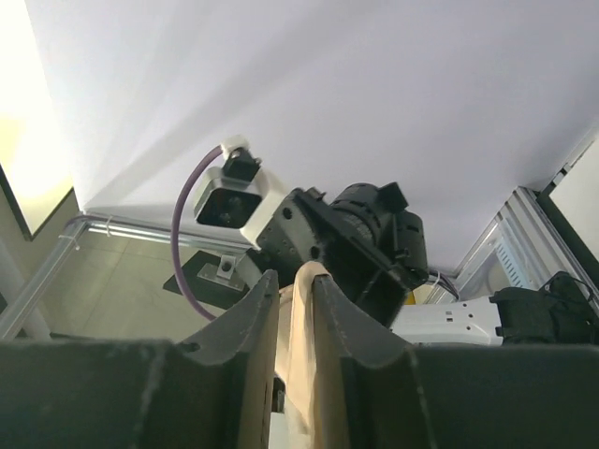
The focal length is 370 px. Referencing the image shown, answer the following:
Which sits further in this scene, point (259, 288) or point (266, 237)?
point (266, 237)

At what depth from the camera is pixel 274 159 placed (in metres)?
0.727

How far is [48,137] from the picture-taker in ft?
7.769

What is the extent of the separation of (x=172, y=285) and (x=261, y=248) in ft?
1.833

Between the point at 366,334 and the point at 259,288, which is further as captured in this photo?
the point at 259,288

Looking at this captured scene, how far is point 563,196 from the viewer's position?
2.075 ft

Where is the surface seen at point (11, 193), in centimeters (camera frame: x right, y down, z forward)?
(-179.4, -22.6, 224.5)

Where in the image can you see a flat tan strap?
(302, 326)

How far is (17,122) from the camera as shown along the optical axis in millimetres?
2106

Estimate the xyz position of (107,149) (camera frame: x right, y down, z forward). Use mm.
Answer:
(-386, -160, 724)

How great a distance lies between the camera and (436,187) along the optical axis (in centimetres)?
76.3

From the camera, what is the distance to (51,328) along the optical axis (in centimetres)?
261.3

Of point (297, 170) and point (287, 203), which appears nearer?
point (287, 203)

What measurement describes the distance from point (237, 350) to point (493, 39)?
26.27 inches

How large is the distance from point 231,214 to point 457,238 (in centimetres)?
72.1

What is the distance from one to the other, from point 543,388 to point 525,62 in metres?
0.712

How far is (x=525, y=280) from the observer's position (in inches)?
26.95

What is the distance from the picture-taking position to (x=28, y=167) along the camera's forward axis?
2.293 meters
